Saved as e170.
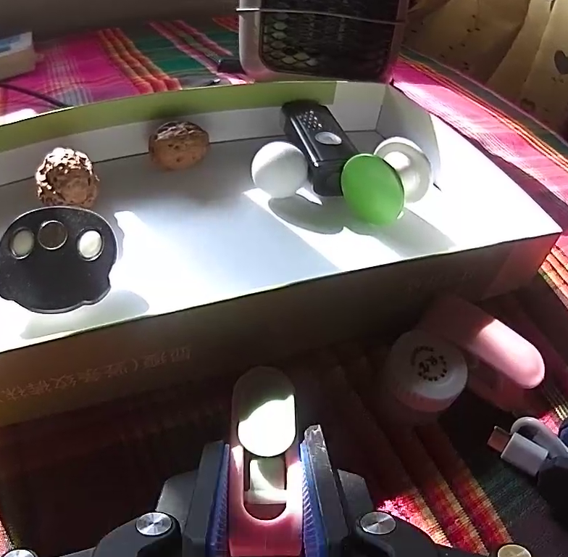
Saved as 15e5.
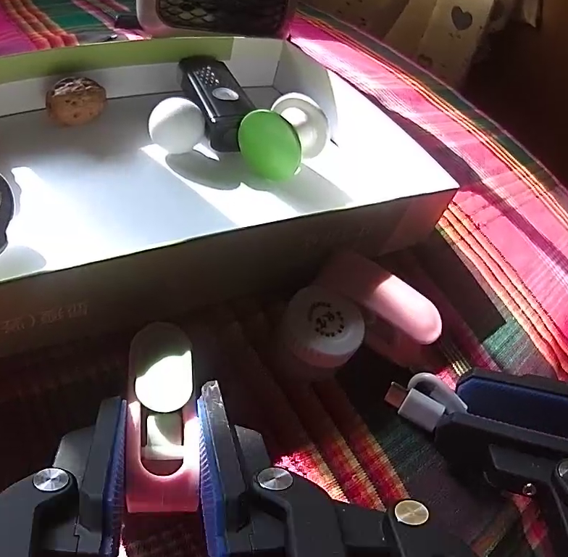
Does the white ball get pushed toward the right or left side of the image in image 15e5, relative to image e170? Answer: Left
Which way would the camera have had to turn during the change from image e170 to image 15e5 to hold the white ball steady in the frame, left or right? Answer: Left
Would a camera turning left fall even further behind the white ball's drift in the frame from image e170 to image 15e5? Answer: No
